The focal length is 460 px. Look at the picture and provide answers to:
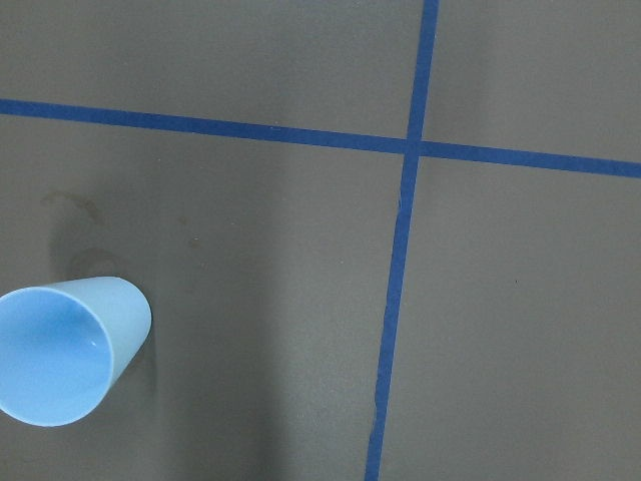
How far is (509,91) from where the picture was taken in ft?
1.004

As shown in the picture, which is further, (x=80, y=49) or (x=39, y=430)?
(x=39, y=430)

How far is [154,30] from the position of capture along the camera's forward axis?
30.4cm

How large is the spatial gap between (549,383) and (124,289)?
0.303 meters

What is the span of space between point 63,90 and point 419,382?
12.47 inches

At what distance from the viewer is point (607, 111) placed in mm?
307

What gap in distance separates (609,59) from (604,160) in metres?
0.066

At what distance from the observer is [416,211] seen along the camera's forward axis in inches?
12.45

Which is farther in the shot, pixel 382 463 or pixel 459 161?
pixel 382 463

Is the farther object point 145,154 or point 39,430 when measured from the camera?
point 39,430

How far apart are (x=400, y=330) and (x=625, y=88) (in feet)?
0.724

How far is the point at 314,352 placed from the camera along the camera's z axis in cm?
32.9

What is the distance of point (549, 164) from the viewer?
0.311 meters

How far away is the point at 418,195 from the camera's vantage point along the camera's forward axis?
0.315 meters

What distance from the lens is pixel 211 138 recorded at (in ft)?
1.022

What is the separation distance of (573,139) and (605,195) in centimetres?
4.5

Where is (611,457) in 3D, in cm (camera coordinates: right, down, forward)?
(21.3, 16.0, 33.7)

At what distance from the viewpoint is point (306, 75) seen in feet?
1.004

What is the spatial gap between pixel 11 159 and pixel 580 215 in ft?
1.282

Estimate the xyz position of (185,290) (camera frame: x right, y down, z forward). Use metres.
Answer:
(-0.095, 0.036, 0.325)

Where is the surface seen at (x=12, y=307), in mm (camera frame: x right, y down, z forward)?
(-172, 38, 257)
